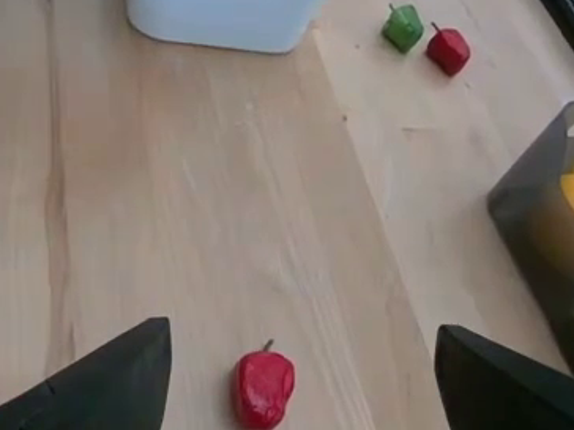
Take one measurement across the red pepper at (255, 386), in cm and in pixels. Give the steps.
Actual size: about 2.9 cm
Edges: (231, 386), (294, 386)
Size in the image = 294 - 231 = 63 px
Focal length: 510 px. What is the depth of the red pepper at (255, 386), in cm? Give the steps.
Depth = focal length * actual size / size in the image = 510 * 2.9 / 63 = 23.5 cm
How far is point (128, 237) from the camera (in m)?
0.269
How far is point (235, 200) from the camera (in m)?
0.301
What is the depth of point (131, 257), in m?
0.264
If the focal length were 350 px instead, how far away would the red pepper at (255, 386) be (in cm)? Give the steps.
Depth = focal length * actual size / size in the image = 350 * 2.9 / 63 = 16.1 cm
